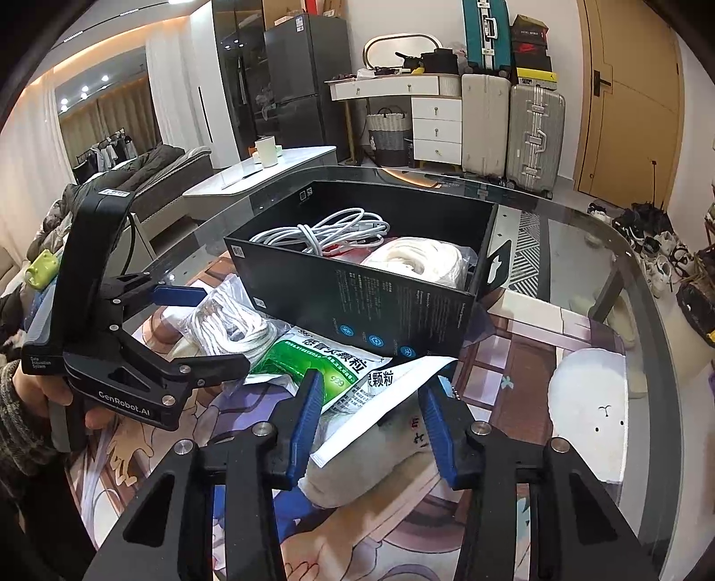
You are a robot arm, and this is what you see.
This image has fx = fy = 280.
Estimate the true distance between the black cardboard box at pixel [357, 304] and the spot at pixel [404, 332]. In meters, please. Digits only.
0.031
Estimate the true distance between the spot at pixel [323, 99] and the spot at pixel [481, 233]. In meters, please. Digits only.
2.164
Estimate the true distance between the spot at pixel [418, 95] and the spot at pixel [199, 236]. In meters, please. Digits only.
1.708
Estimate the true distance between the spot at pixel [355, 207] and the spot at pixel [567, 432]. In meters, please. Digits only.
0.250
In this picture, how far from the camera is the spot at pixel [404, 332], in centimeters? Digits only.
15.4
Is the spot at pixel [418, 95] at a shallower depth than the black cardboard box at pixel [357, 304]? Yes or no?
no
